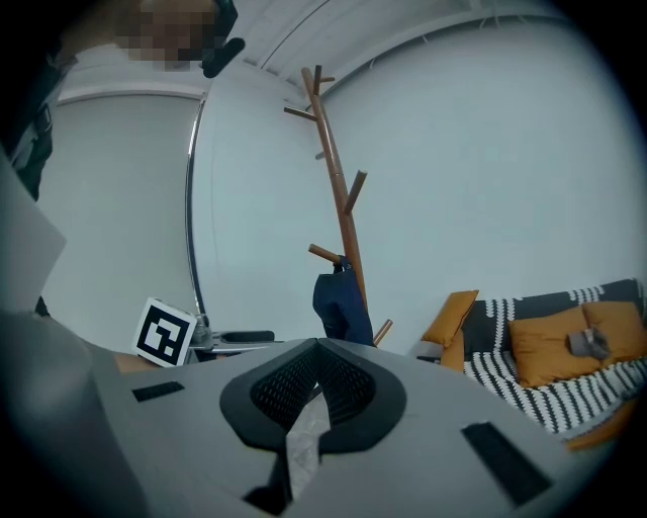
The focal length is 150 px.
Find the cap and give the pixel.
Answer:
(340, 305)

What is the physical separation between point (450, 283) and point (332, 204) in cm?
98.5

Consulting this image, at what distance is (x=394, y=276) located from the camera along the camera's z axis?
92.0 cm

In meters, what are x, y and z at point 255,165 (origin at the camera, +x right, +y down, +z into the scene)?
(-0.385, -0.556, 0.746)

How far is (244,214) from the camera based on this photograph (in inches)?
27.74

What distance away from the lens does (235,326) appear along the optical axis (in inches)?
25.07

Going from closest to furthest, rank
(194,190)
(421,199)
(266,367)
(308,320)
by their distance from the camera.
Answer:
(266,367) → (194,190) → (421,199) → (308,320)

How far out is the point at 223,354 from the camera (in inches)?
5.70

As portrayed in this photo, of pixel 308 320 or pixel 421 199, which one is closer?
pixel 421 199

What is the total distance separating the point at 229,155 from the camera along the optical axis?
0.644m

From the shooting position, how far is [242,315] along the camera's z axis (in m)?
0.665

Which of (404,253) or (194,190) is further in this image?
(404,253)

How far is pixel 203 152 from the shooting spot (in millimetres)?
552

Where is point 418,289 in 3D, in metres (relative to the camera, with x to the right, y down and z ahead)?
(0.573, 0.163, 0.828)

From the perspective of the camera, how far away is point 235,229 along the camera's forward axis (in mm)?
672

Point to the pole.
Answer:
(334, 162)

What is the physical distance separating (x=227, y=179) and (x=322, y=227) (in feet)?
2.220

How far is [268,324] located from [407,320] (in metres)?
0.848

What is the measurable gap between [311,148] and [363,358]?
4.604ft
